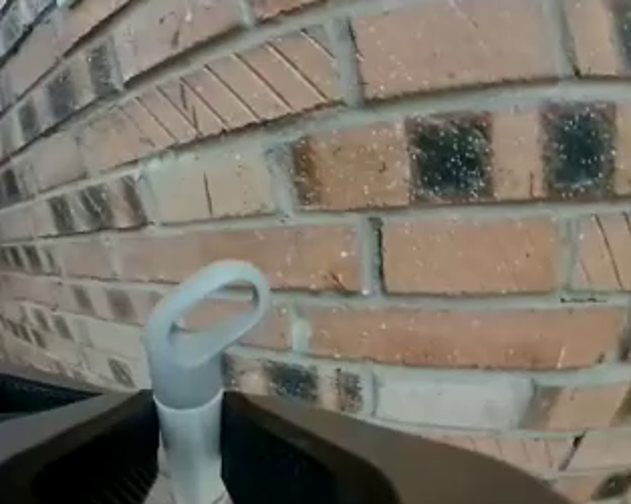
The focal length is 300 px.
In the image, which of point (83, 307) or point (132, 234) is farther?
point (83, 307)

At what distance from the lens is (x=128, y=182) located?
0.229m

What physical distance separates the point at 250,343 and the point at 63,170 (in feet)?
0.889

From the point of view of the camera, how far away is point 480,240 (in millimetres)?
190

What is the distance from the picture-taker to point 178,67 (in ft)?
0.600

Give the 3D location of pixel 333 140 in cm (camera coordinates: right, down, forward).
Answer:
(1.3, -6.8, 18.6)

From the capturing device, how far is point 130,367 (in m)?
0.339

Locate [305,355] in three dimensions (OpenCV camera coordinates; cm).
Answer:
(-0.6, 8.6, 25.3)

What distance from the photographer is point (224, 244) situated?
0.759ft

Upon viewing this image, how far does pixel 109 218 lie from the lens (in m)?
0.250

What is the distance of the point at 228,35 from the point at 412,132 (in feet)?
0.426

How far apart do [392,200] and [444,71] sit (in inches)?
3.10

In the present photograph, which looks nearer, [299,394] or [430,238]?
[430,238]

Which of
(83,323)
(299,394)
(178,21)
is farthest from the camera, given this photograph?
(83,323)

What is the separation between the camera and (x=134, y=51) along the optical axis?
18.1 centimetres

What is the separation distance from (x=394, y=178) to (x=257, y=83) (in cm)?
10.4

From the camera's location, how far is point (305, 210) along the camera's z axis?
0.679ft

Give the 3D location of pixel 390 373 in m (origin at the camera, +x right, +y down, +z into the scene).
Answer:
(0.061, 0.093, 0.240)

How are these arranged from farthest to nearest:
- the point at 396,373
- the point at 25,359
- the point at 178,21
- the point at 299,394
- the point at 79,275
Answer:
1. the point at 25,359
2. the point at 79,275
3. the point at 299,394
4. the point at 396,373
5. the point at 178,21

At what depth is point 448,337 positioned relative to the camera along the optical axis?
218mm

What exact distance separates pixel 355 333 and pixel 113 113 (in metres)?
0.269

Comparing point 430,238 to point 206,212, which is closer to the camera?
point 430,238

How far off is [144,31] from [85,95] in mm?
91
